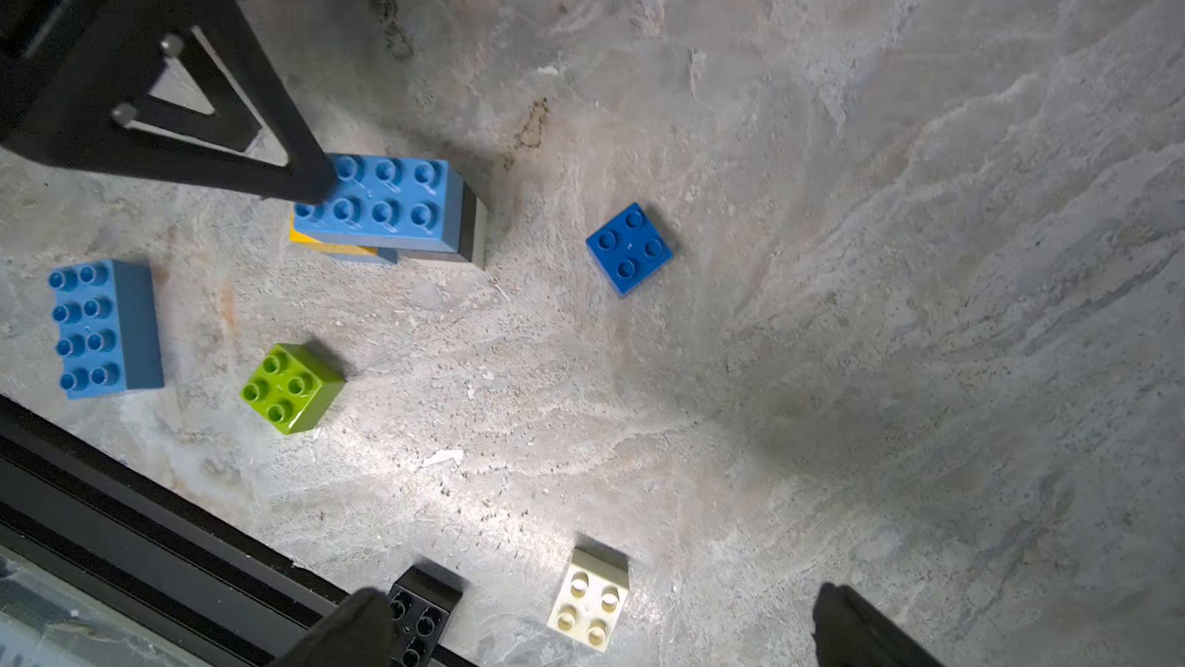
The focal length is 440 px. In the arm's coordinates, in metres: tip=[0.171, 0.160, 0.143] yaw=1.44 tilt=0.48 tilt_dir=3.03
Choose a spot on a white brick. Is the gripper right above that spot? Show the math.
White brick: at (588, 600)
Spot straight below the gripper: (599, 464)
Gap right in the image ≈ -0.005 m
Gap up in the image ≈ -0.059 m
Image right, in the arm's axes = (cos(yaw), sin(yaw)) = (cos(1.44), sin(1.44)) = (0.130, 0.991)
Image up, in the arm's axes = (-sin(yaw), cos(yaw)) = (-0.991, 0.130)
Move = gap right * image right + gap up * image up = -0.005 * (0.130, 0.991) + (-0.059) * (-0.991, 0.130) = (0.058, -0.013) m
Target = tip + move = (0.171, 0.160) + (0.058, -0.013) = (0.229, 0.147) m
Length of the move = sqrt(0.058^2 + (-0.013)^2) = 0.059 m
Lined up (within 0.02 m)? 0.059 >= 0.02, so no
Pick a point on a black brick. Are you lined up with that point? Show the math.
Black brick: at (420, 617)
Spot straight below the gripper: (599, 464)
Gap right in the image ≈ -0.087 m
Gap up in the image ≈ -0.066 m
Image right, in the arm's axes = (cos(yaw), sin(yaw)) = (cos(1.44), sin(1.44)) = (0.130, 0.991)
Image up, in the arm's axes = (-sin(yaw), cos(yaw)) = (-0.991, 0.130)
Move = gap right * image right + gap up * image up = -0.087 * (0.130, 0.991) + (-0.066) * (-0.991, 0.130) = (0.054, -0.095) m
Target = tip + move = (0.171, 0.160) + (0.054, -0.095) = (0.225, 0.065) m
Length of the move = sqrt(0.054^2 + (-0.095)^2) = 0.109 m
Lined up (within 0.02 m)? 0.109 >= 0.02, so no
